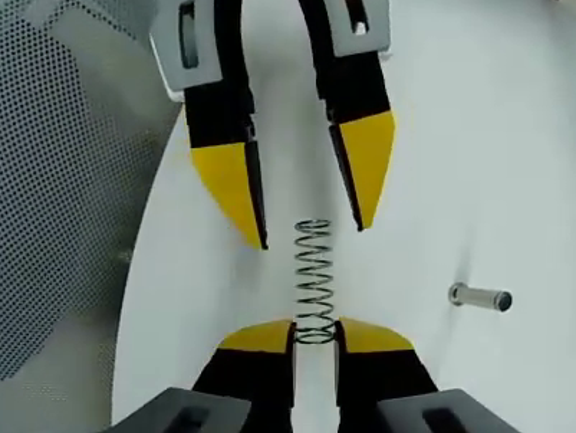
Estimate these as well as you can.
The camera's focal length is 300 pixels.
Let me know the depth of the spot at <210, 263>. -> 0.200 m
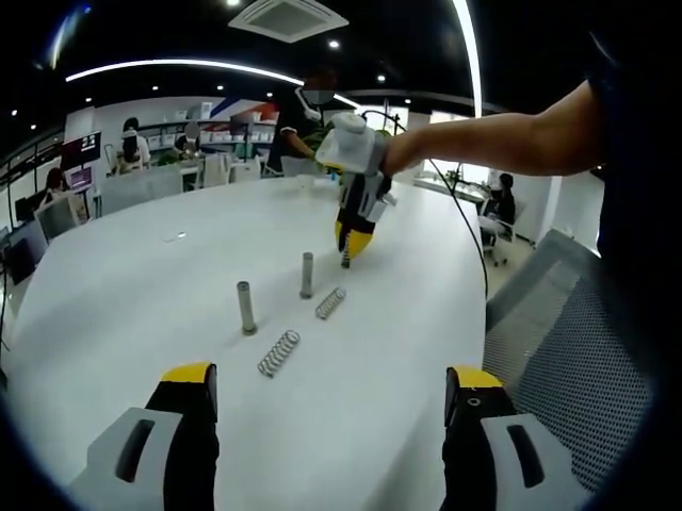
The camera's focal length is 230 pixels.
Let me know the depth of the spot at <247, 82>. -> 3.408 m
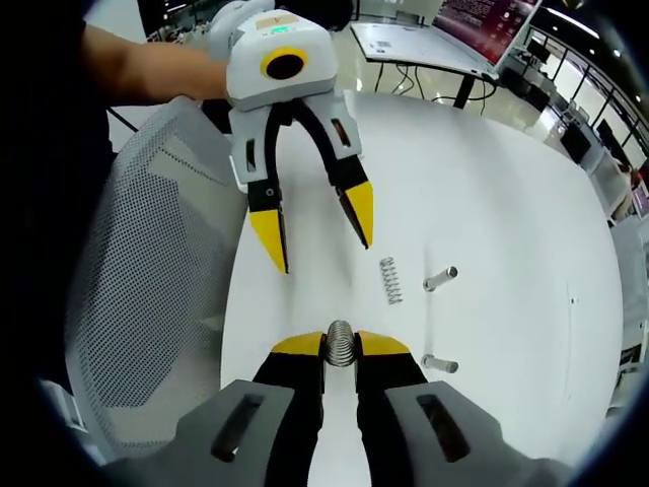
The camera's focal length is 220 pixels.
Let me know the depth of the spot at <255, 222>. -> 0.150 m
